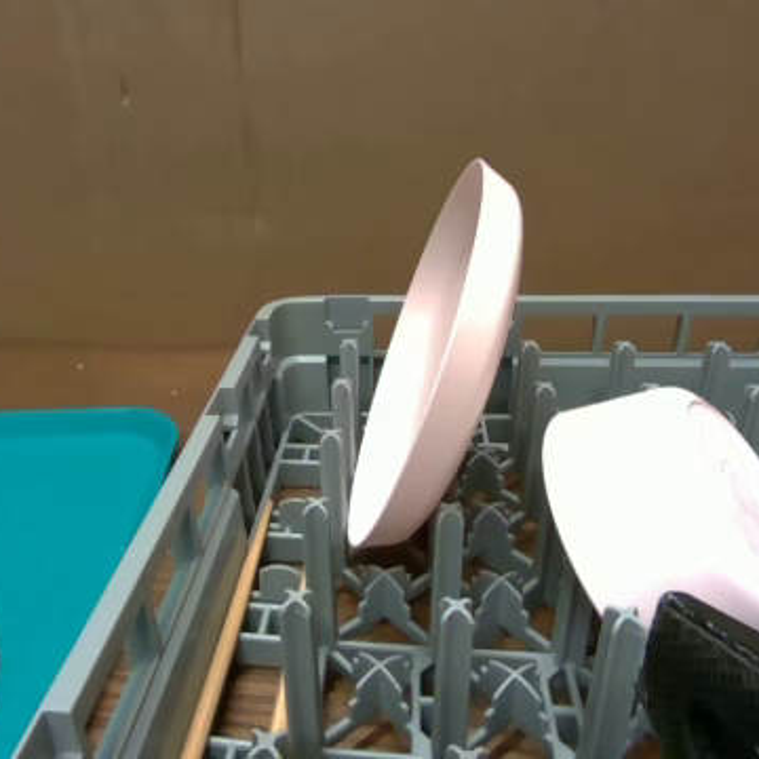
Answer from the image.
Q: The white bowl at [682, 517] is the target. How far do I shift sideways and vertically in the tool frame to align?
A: 12.0 centimeters to the right and 6.5 centimeters down
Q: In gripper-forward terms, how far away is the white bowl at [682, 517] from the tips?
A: 11.4 centimeters
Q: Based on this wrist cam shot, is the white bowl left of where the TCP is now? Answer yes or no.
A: no
